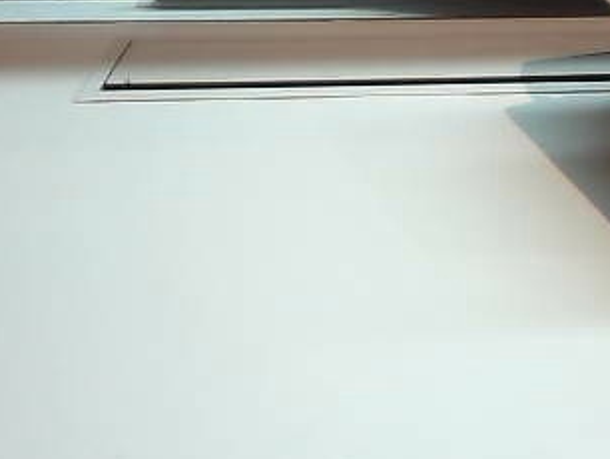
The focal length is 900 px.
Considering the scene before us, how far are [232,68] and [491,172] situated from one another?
0.762ft

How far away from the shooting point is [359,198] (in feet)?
1.582

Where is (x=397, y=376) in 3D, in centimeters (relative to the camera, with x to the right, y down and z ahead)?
(3.7, 5.8, 36.2)

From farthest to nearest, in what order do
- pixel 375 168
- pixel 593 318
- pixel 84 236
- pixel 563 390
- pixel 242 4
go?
pixel 242 4
pixel 375 168
pixel 84 236
pixel 593 318
pixel 563 390

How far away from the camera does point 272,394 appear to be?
0.361 m

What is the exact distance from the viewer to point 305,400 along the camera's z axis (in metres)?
0.356

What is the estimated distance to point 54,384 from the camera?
0.378 meters

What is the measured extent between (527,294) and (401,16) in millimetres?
388

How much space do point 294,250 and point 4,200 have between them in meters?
0.165

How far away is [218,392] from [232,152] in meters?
0.203

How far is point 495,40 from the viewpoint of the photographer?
0.672 m

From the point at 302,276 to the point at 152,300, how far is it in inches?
2.59

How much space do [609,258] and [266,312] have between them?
162 mm

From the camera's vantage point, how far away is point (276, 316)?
0.402 meters

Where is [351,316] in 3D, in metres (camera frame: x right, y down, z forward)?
(0.020, 0.038, 0.398)

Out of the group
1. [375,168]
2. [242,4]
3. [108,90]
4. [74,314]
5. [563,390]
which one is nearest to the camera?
[563,390]

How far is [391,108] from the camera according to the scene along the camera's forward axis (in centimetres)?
57.8

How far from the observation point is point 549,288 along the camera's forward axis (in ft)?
1.320

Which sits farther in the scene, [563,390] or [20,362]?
[20,362]

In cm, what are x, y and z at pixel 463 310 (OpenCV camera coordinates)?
(6.9, 3.6, 39.3)

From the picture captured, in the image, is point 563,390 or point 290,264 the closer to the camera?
point 563,390

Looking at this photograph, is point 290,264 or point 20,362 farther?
point 290,264

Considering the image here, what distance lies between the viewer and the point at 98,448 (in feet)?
1.136
